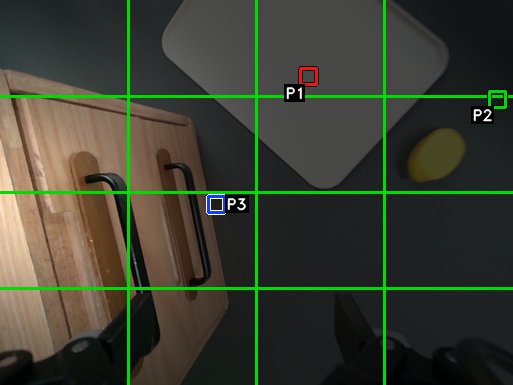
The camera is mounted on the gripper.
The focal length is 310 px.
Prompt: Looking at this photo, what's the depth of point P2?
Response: 0.428 m.

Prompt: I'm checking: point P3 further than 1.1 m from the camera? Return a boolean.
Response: False

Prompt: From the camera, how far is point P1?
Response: 0.477 m.

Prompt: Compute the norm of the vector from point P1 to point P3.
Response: 0.261 m.

